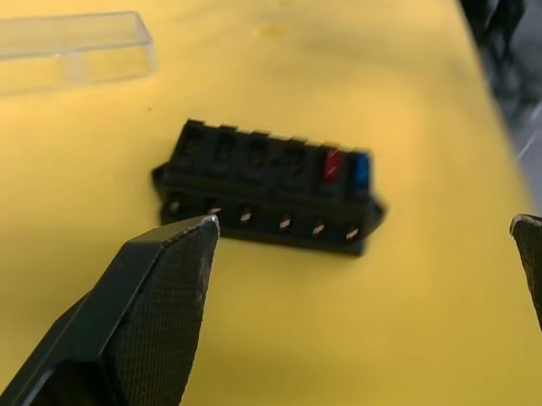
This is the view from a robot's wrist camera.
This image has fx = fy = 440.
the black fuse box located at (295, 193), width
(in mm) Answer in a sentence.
Edge to edge, the black fuse box located at (295, 193) spans 44 mm.

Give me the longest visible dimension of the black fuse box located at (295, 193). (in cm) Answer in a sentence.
The longest side of the black fuse box located at (295, 193) is approximately 10.2 cm.

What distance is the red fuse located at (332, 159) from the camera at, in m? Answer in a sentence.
Looking through the camera, the red fuse located at (332, 159) is about 0.184 m away.

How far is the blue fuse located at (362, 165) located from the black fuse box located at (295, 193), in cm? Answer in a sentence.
The real-world distance between the blue fuse located at (362, 165) and the black fuse box located at (295, 193) is approximately 3.2 cm.

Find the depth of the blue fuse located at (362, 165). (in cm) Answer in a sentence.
Measured from the camera, the blue fuse located at (362, 165) is 18.6 cm away.

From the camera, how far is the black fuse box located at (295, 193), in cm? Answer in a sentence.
From where the picture was taken, the black fuse box located at (295, 193) is about 17.3 cm away.

